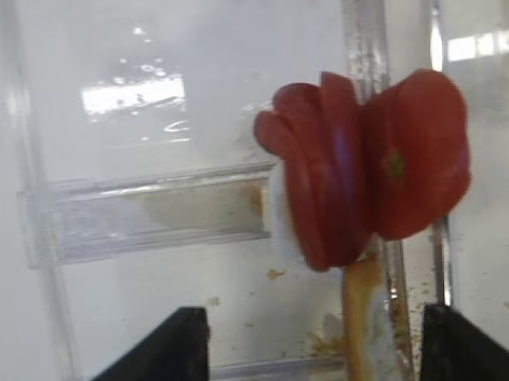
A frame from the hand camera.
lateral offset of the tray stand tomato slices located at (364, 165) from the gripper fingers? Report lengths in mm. 21 millimeters to the right.
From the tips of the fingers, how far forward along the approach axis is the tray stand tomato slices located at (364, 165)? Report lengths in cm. Approximately 10.4 centimeters.
